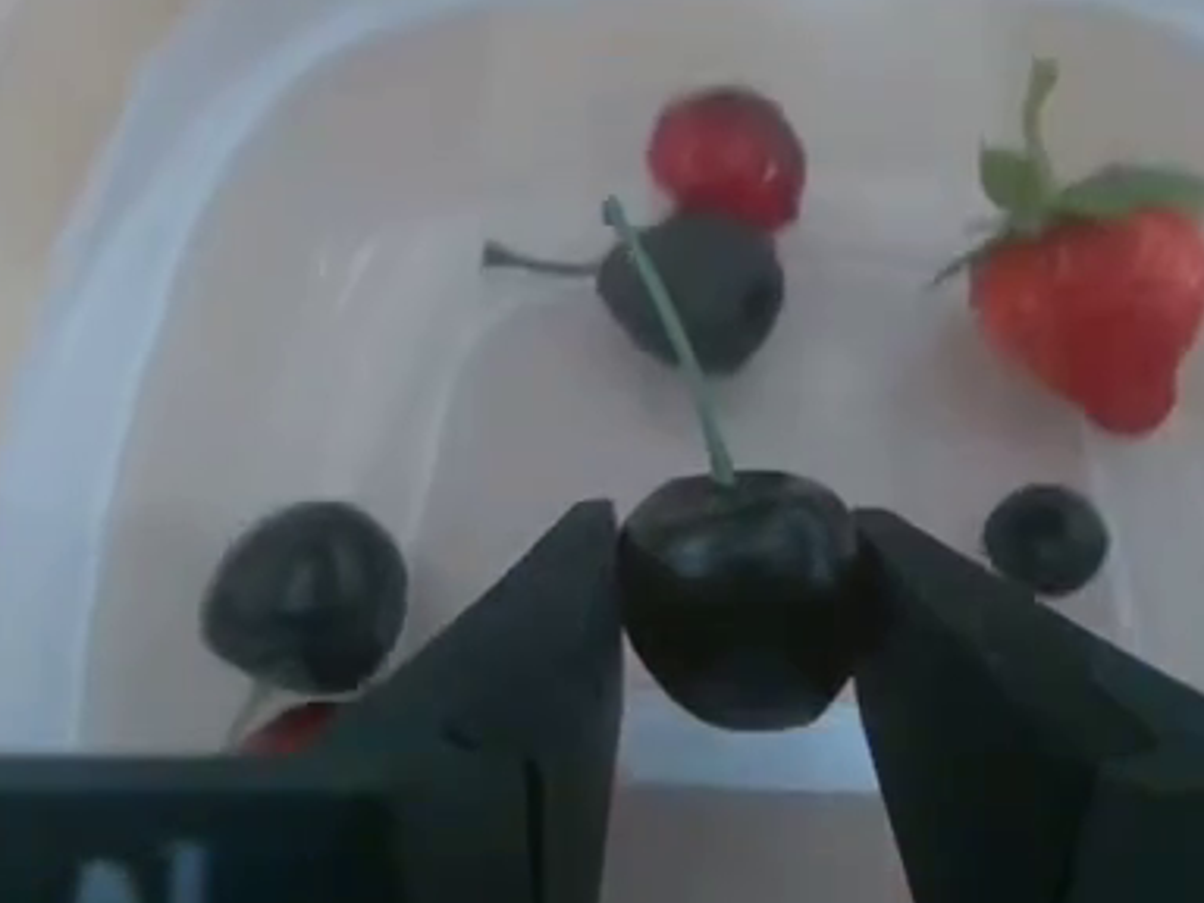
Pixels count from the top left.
Question: Turned a quarter turn counterclockwise, would the dark round berry located at <308, 591> sit above the stem located at <650, 271> in the picture?
Answer: no

Question: Suppose the camera were aimed squarely at the dark round berry located at <308, 591>. Which way, right or left, should it pan to center the red strawberry located at <728, 161>?
Answer: right

Question: Suppose the gripper picks items starting from the bottom of the frame and working up. Which of the stem located at <650, 271> or the dark round berry located at <308, 591> does it pick second?
Answer: the stem

